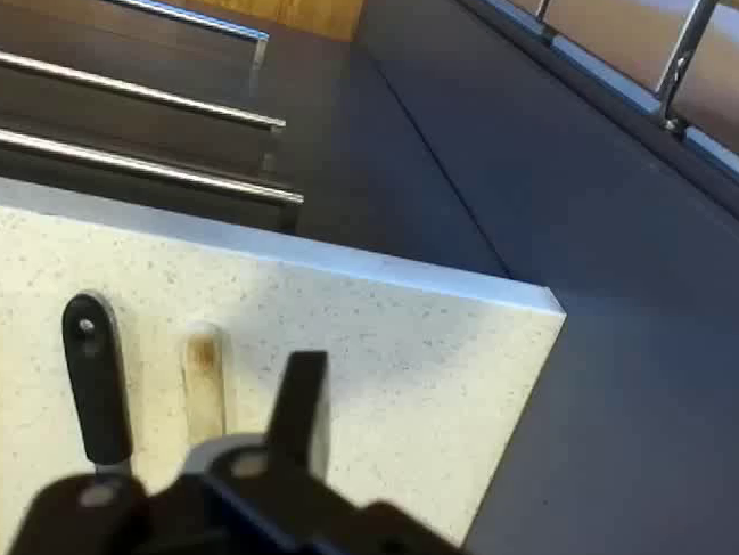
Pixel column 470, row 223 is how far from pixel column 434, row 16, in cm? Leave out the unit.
40.6
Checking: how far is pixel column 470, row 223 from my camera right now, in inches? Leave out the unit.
28.9
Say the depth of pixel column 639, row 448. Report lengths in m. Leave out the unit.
0.434
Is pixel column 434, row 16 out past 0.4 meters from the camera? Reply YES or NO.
YES
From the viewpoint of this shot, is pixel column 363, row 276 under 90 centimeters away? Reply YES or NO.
YES
